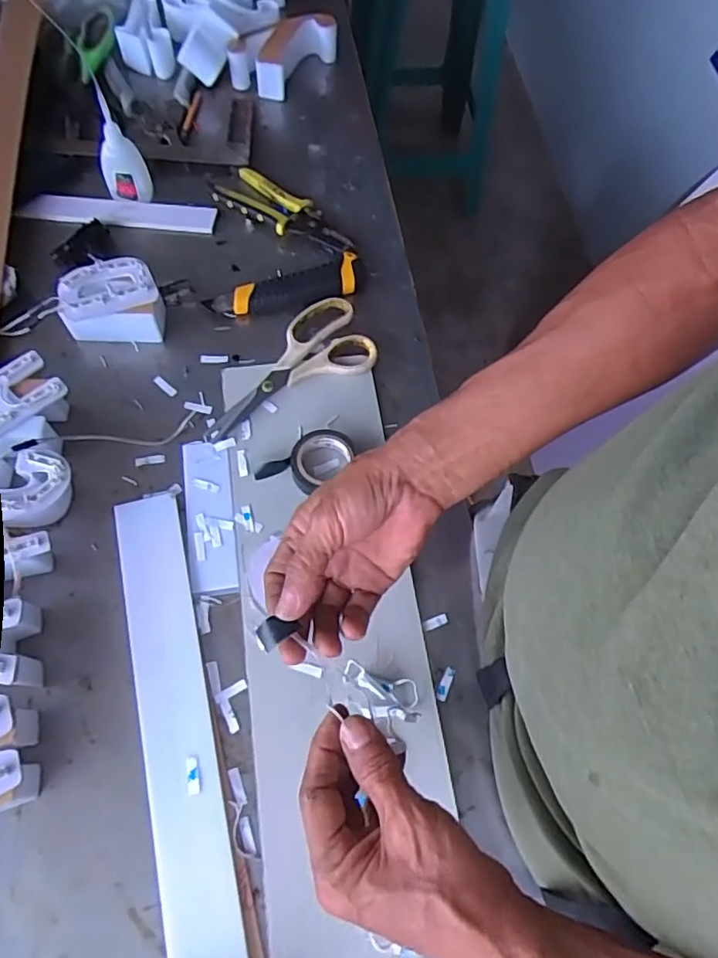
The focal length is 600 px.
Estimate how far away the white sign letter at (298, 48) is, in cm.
72.8
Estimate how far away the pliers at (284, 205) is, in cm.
63.9
